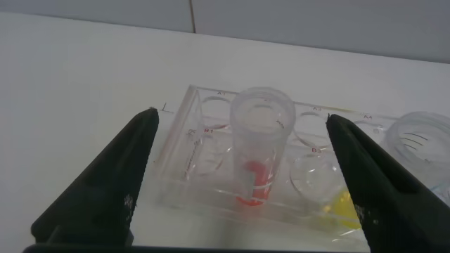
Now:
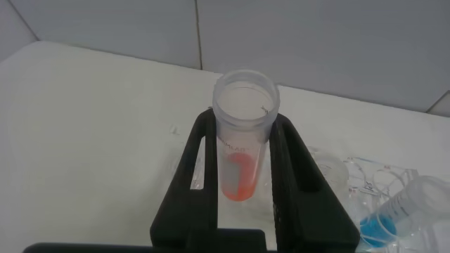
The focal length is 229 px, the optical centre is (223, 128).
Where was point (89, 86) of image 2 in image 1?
[53, 61]
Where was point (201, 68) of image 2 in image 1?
[194, 31]
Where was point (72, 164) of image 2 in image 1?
[27, 158]
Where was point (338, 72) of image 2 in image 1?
[372, 19]
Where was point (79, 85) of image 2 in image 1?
[41, 60]
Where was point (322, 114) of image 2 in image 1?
[351, 76]
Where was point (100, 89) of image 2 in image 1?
[67, 63]
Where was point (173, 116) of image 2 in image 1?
[160, 90]
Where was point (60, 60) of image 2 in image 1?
[16, 32]
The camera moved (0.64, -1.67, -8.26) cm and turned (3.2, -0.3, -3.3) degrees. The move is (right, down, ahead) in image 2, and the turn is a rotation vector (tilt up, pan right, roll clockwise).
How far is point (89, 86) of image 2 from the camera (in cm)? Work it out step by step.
Match in image 1: (53, 61)
Lens distortion: small
Corrected for the turn = (53, 61) rotated by (-3.2, 0.3, 3.3) degrees = (61, 66)
Shift in x = 61 - 89 = -28 px
Pixels from centre = 61 - 223 = -162 px
Depth = (focal length * move right - pixels from centre * move ahead) / shift = (229 * 0.64 - (-162) * (-8.26)) / (-28) = (146.56 - 1338.12) / (-28) = -1191.56 / (-28) = 42.6 cm
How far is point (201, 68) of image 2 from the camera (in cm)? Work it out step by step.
Match in image 1: (194, 31)
Lens distortion: small
Corrected for the turn = (194, 31) rotated by (-3.2, 0.3, 3.3) degrees = (201, 44)
Shift in y = 44 - 68 = -24 px
Pixels from centre = 44 - 128 = -84 px
Depth = (focal length * move down - pixels from centre * move ahead) / shift = (229 * (-1.67) - (-84) * (-8.26)) / (-24) = (-382.43 - 693.84) / (-24) = -1076.27 / (-24) = 44.8 cm
